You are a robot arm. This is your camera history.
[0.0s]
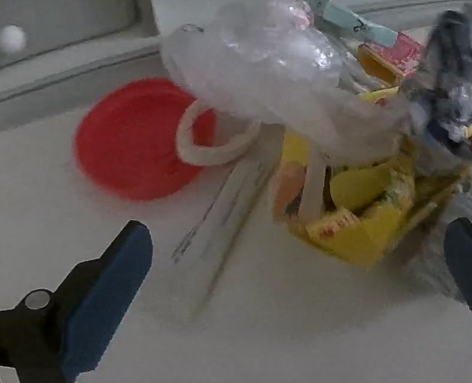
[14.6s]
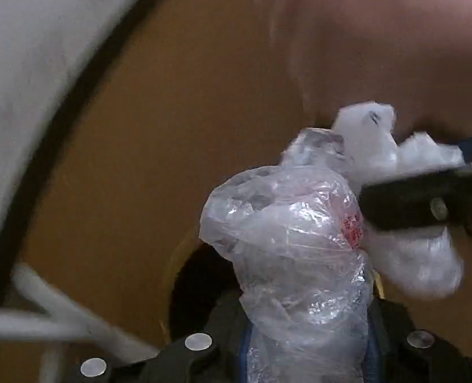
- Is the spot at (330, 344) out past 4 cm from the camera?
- Yes.
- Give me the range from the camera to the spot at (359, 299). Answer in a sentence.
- The distance between the lens and the spot at (359, 299) is 8.5 cm.
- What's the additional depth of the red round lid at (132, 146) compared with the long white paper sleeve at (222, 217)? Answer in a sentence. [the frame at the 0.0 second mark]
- Compared with the long white paper sleeve at (222, 217), the red round lid at (132, 146) is farther from the lens by 2.6 cm.
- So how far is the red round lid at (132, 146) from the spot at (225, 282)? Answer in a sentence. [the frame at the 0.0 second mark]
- The estimated distance from the spot at (225, 282) to the red round lid at (132, 146) is 9.4 cm.
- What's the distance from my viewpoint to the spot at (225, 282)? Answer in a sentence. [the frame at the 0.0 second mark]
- The spot at (225, 282) has a depth from the camera of 15.6 cm.
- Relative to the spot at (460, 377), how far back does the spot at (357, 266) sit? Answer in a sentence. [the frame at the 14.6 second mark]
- The front-to-back separation from the spot at (460, 377) back to the spot at (357, 266) is 3.5 cm.
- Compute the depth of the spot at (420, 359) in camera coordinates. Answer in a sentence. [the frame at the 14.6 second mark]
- The estimated depth of the spot at (420, 359) from the camera is 6.2 cm.
